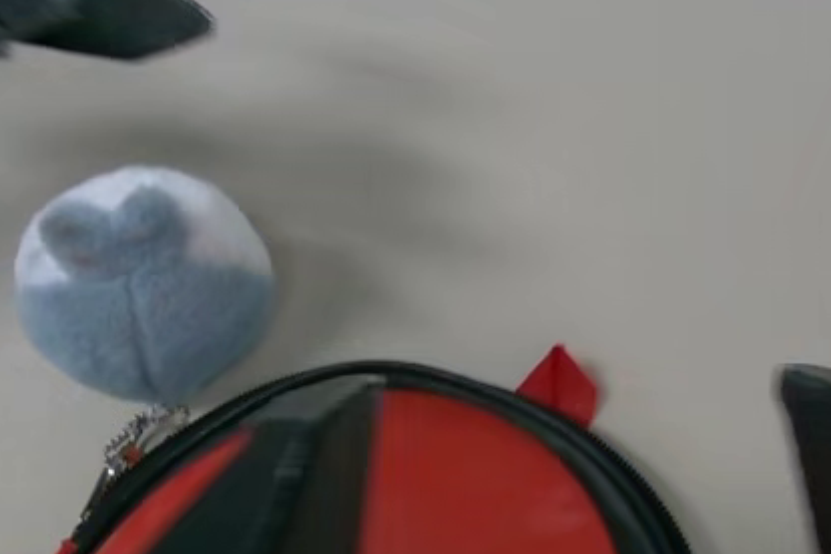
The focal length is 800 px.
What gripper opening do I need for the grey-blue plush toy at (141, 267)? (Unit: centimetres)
It measures about 7.2 cm.
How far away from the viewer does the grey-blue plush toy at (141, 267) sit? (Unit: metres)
Approximately 0.227 m.
